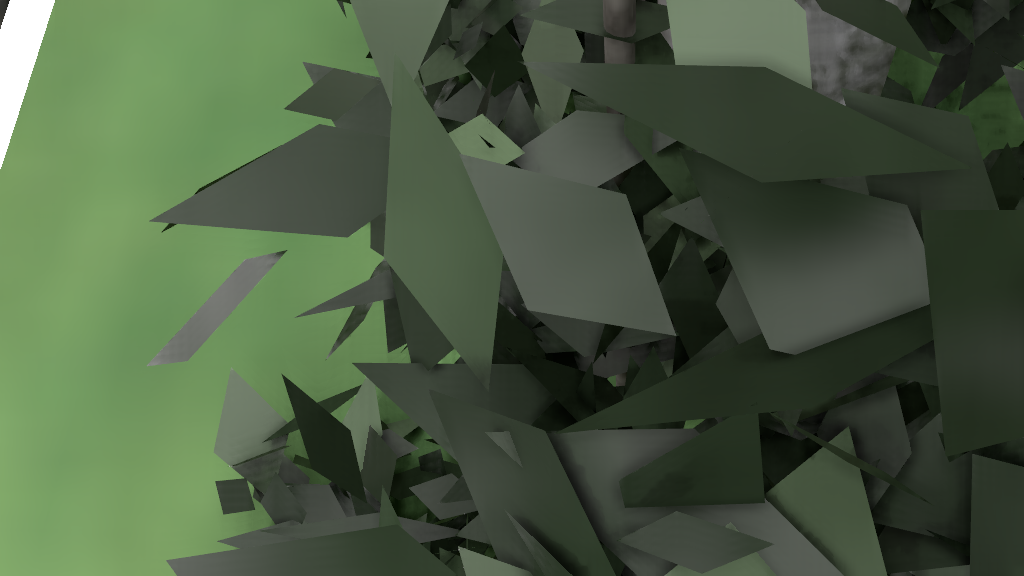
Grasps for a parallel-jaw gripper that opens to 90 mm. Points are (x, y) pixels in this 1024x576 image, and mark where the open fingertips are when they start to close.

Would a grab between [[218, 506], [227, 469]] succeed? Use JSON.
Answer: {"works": true}

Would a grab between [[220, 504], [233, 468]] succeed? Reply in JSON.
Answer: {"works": true}

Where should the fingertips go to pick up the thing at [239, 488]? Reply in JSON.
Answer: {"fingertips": [[207, 480], [263, 492]]}

